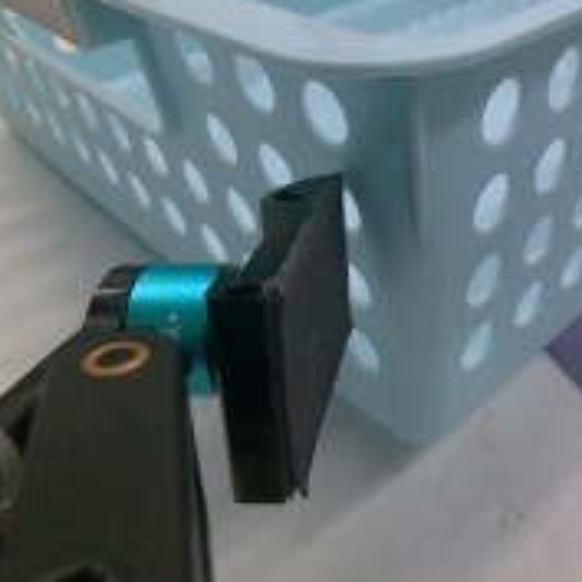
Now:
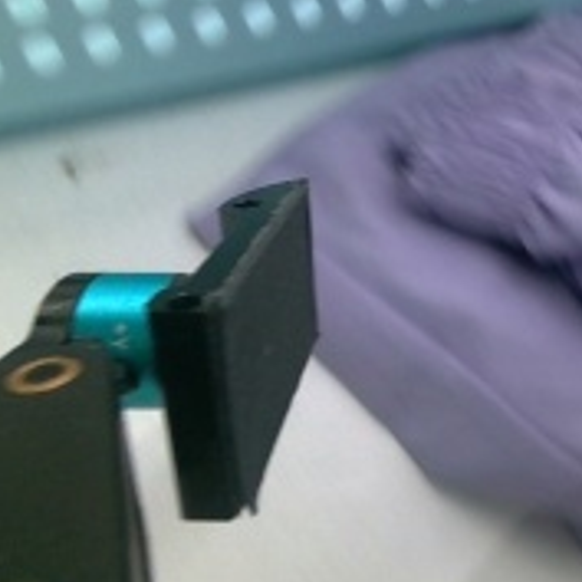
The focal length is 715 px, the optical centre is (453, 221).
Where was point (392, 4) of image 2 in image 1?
out of view
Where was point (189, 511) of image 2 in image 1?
on the gripper
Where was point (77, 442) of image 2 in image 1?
on the gripper
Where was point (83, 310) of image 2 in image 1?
on the gripper
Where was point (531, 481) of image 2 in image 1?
out of view
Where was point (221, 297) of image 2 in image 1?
on the gripper
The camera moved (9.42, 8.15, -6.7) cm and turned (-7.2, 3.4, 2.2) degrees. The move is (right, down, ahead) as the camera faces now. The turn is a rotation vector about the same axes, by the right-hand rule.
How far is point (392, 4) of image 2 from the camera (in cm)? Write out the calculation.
Same point in image 1: out of view, so can't triangulate
Estimated depth ≈ 24.4 cm
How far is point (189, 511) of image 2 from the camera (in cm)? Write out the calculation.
Same point in image 1: it moves with the camera, so can't triangulate
Estimated depth ≈ 7.4 cm
